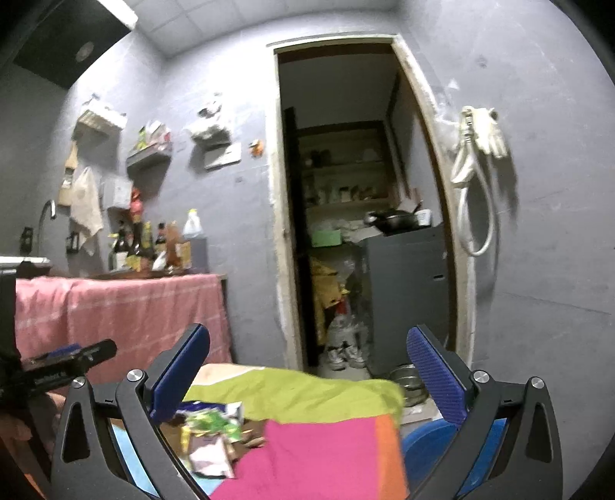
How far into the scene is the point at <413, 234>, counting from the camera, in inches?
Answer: 45.6 inches.
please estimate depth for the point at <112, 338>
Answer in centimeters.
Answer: 33.2 centimeters.
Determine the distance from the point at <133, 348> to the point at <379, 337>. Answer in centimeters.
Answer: 111.0 centimeters.
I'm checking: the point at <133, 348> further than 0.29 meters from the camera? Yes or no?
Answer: Yes.
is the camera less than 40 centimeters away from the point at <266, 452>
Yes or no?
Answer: Yes.
